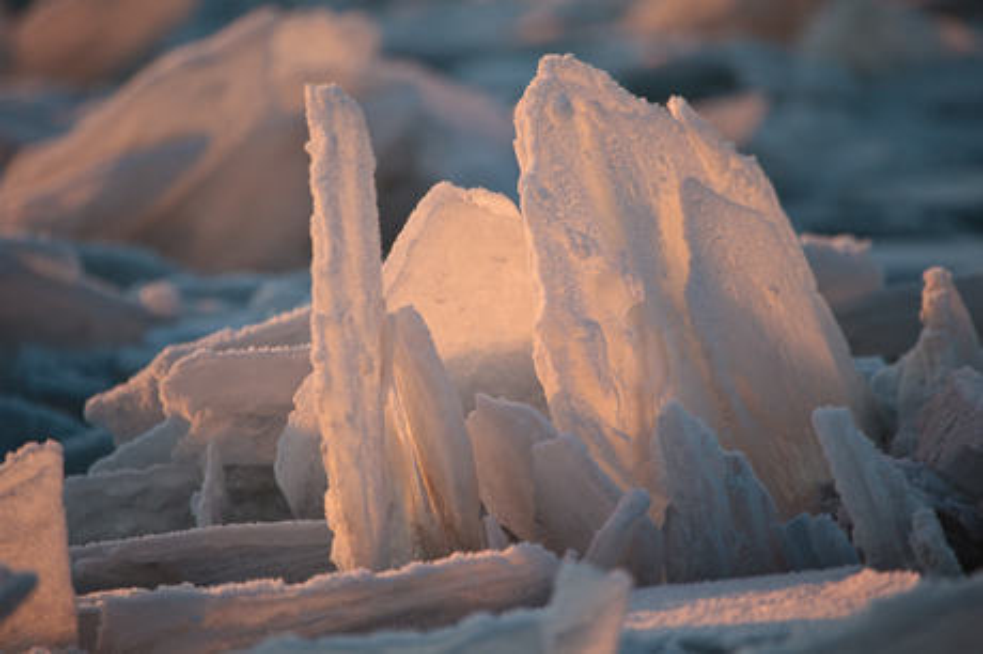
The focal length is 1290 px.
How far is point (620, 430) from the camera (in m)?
1.200
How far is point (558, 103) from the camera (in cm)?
124.9
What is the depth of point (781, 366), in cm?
132.5
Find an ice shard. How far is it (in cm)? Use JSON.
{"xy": [349, 330], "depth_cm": 105.9}
